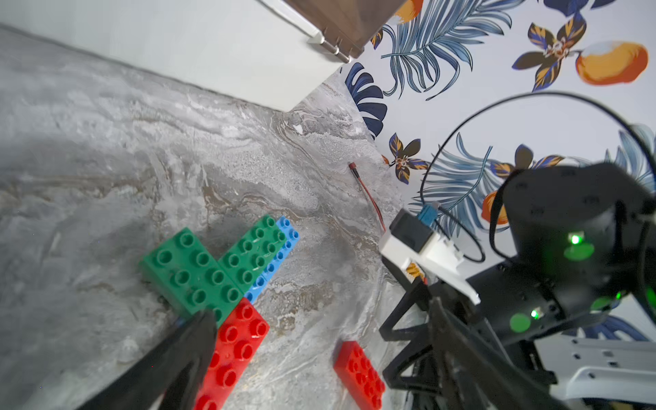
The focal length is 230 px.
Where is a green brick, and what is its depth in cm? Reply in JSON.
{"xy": [181, 268], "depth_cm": 15.0}
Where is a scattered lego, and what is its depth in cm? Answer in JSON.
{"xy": [365, 386], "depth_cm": 24.9}
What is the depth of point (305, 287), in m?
0.266
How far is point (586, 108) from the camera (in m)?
0.438
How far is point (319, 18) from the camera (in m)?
0.216
